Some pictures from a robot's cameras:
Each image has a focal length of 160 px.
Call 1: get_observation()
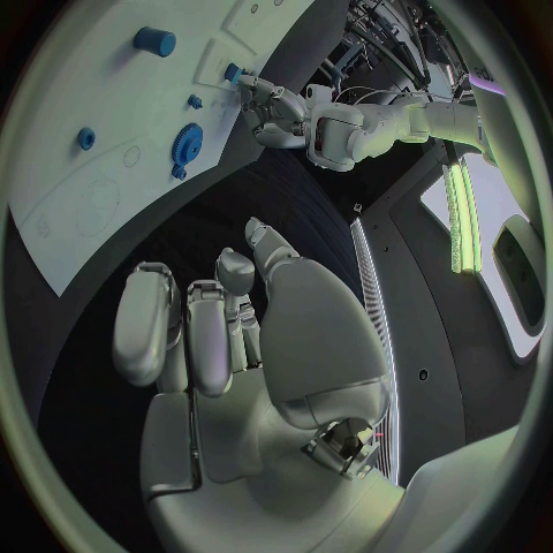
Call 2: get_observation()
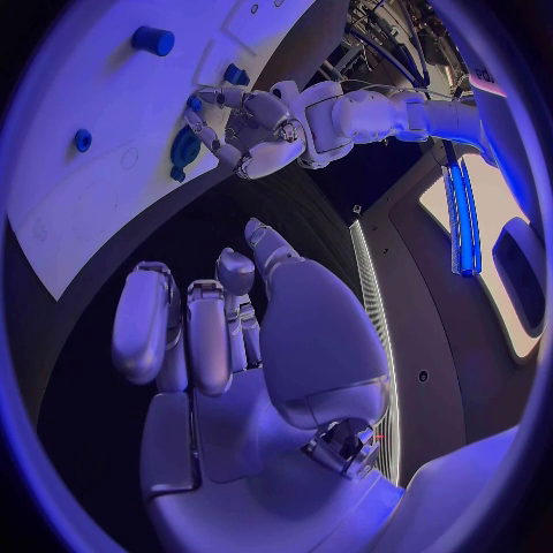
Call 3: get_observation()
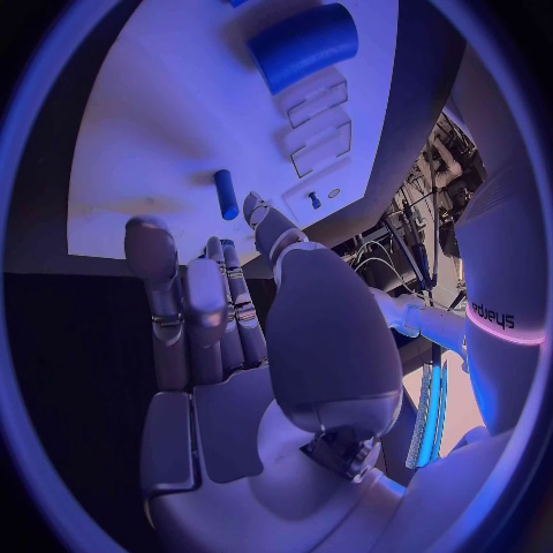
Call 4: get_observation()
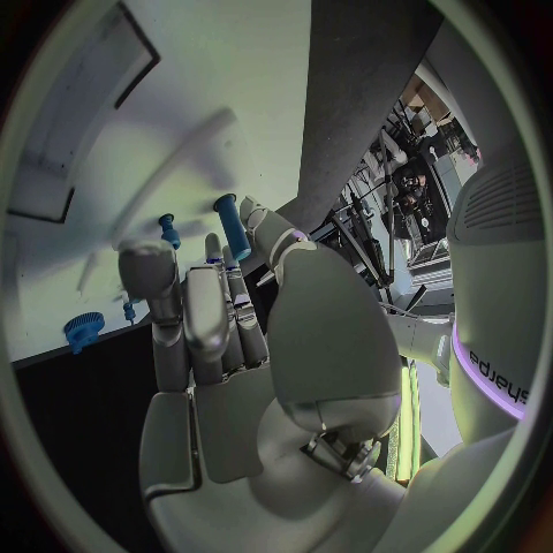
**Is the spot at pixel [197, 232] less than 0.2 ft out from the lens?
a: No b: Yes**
a: No

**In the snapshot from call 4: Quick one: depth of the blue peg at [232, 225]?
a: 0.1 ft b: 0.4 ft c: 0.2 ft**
b: 0.4 ft

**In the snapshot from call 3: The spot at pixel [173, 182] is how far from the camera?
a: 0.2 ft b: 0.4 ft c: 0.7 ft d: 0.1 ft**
b: 0.4 ft

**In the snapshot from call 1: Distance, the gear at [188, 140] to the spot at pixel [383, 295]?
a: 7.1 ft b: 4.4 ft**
a: 7.1 ft

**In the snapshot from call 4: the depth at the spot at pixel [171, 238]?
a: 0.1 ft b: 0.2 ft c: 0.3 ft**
c: 0.3 ft

